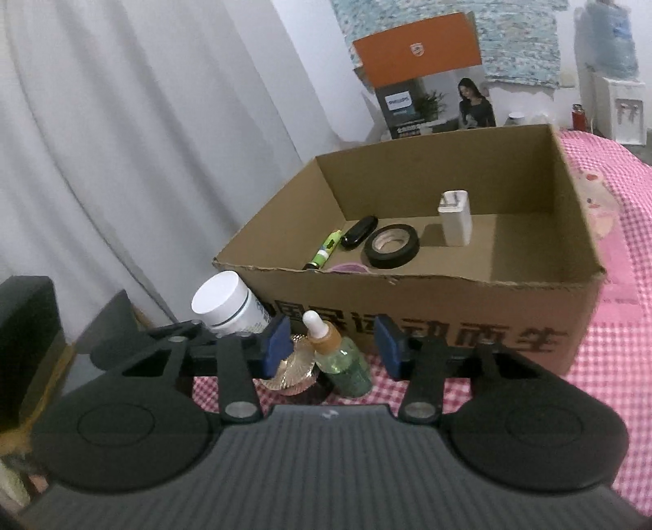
what depth is the spot at pixel 424,348 at
Options: 0.043 metres | 0.089 metres
0.089 metres
In this image, which is closer: the spot at pixel 123,45 or the spot at pixel 283,141?
Options: the spot at pixel 123,45 | the spot at pixel 283,141
the spot at pixel 123,45
Which is farther away in this picture, the spot at pixel 441,152 or the spot at pixel 337,93?
Options: the spot at pixel 441,152 | the spot at pixel 337,93
the spot at pixel 337,93
Which of the spot at pixel 299,68 and the spot at pixel 422,184 is at the front, depth-wise?
Options: the spot at pixel 299,68 | the spot at pixel 422,184
the spot at pixel 422,184
how far apart the spot at pixel 123,45 and the spot at pixel 424,348
Options: 6.876 metres | 3.136 metres | 1.431 metres
1.431 metres
